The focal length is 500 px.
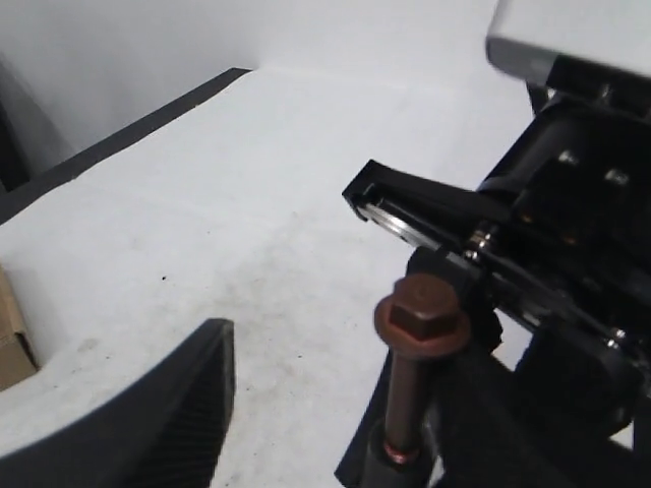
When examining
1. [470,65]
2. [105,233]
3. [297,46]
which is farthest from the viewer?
[297,46]

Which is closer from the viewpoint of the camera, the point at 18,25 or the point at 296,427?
the point at 296,427

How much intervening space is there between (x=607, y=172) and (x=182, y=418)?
0.113 meters

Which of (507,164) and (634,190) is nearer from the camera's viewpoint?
(634,190)

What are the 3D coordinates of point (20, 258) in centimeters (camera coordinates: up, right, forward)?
(-3.5, -29.1, 48.3)

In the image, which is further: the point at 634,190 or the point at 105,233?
the point at 105,233

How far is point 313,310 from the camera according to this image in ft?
1.314

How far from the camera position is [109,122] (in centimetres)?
116.5

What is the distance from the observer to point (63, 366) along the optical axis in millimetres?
374

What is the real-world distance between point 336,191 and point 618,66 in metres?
0.448

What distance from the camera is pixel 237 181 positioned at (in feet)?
1.875

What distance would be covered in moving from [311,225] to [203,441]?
1.311 ft

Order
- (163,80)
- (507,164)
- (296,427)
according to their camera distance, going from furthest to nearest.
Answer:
1. (163,80)
2. (296,427)
3. (507,164)

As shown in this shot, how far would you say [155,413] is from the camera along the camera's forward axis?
76mm

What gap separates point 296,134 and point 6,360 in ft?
1.360

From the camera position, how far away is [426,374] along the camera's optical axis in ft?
0.348

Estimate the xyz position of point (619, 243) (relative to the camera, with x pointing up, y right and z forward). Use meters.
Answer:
(-0.005, 0.069, 0.120)

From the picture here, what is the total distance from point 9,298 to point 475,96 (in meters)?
0.607

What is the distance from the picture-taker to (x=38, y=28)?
108.8 cm

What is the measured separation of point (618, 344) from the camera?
0.113 metres

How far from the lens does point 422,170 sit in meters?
0.561

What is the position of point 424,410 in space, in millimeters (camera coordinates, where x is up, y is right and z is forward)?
(-42, 22, 112)

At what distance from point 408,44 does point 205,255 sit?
0.455 m
